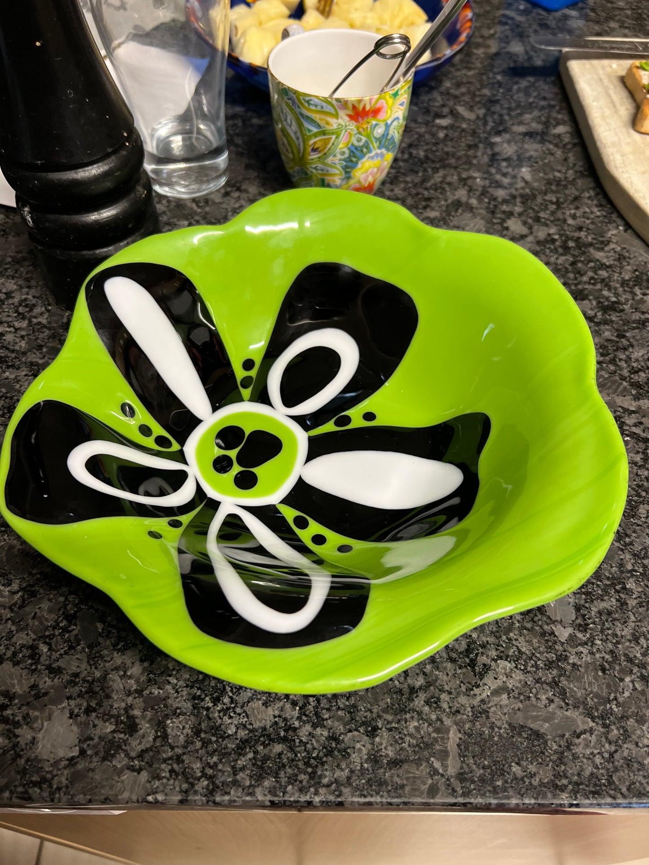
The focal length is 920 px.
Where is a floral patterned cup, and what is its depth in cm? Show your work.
Position in the image: (339, 119)
Opposite edges: (311, 31), (360, 190)
Size in the image = √((360 - 311)² + (190 - 31)²) = 166 px
True size ≈ 9.7 cm
Distance from the camera = focal length · true size / size in the image = 920 · 9.7 / 166 = 53.8 cm
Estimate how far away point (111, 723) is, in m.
0.386
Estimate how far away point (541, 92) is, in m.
0.669
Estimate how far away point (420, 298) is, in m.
0.471
